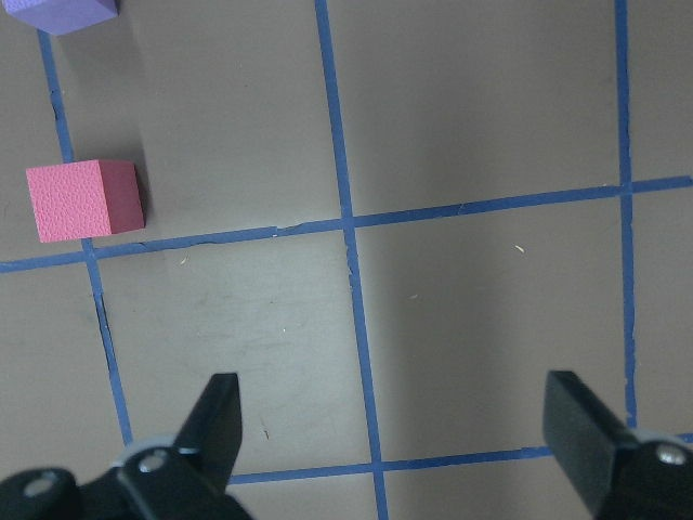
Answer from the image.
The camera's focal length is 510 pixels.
Input: If we only count the gripper's forward direction, how far is the pinkish red block at (85, 199) from the fingertips? Roughly is fine.
Output: That'd be 24cm.
Input: If we only count the gripper's forward direction, how far is the purple block at (47, 18) from the fingertips? Roughly is fine.
Output: That'd be 27cm.
Input: Is the pinkish red block at (85, 199) to the gripper's left or to its right?
Output: It's left for the pinkish red block at (85, 199).
Input: Shift needed to aim at the purple block at (47, 18), excluding any forward motion? Roughly is fine.
Output: Slide 26cm to the left and 17cm up.
Input: Am I supposed to move up or down in my camera frame to point at the pinkish red block at (85, 199)?
Output: Nudge it up.
